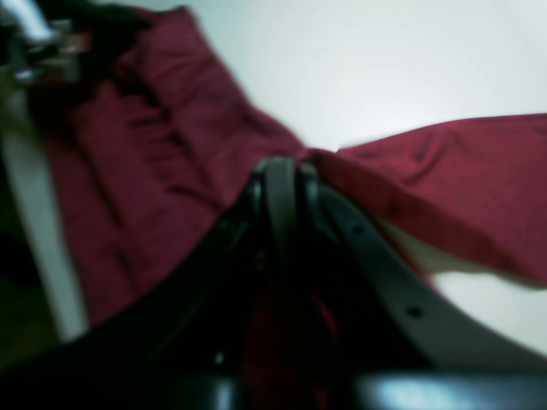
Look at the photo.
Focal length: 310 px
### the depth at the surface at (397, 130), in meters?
0.218 meters.

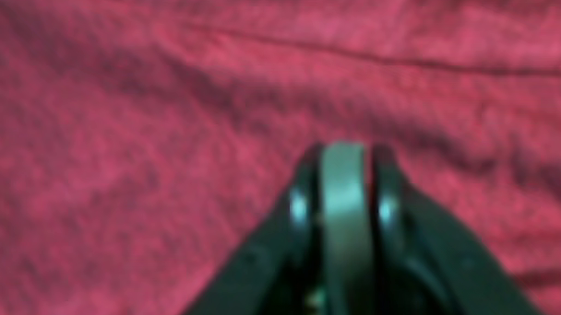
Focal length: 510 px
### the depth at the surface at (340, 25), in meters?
0.139 meters.

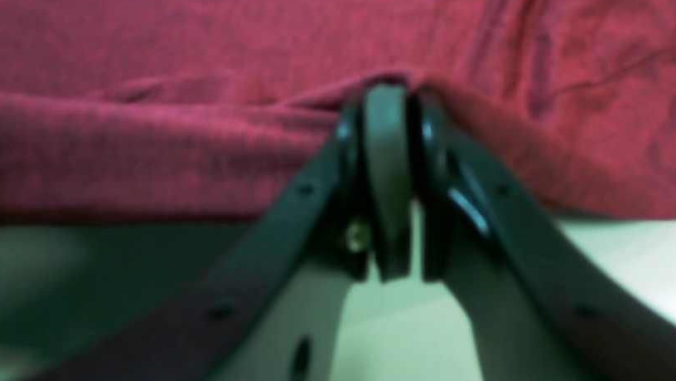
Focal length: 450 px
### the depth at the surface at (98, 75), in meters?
0.235 meters.

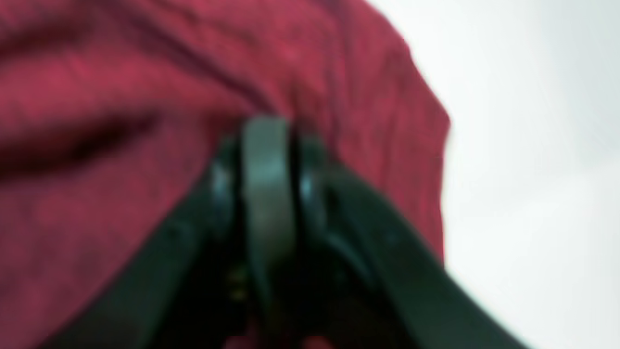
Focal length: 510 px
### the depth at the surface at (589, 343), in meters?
0.136 meters.

